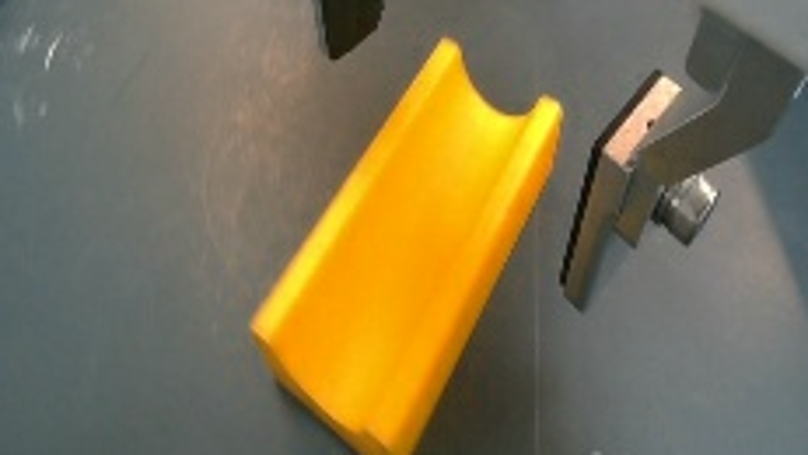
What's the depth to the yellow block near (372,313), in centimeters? It's roughly 16.3 cm from the lens.
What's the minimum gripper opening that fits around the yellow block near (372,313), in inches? That'd be about 2.0 in.
